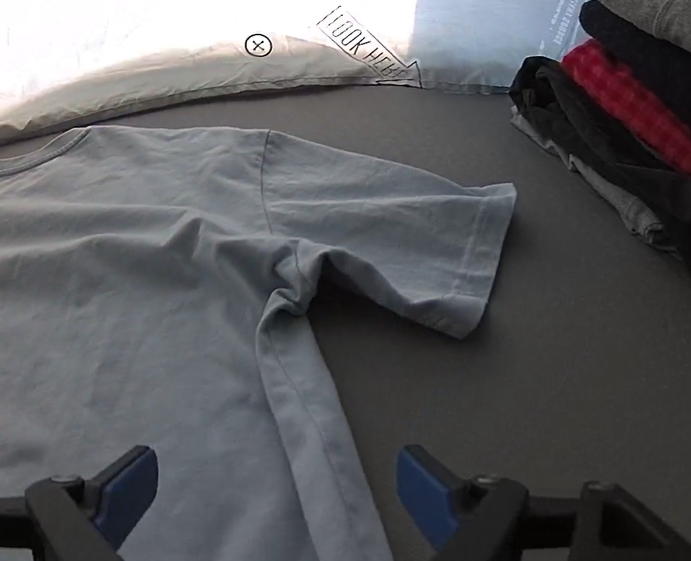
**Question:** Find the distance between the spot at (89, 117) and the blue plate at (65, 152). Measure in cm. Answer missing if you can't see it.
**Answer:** missing

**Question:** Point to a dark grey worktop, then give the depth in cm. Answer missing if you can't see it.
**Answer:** (582, 400), 24.9 centimeters

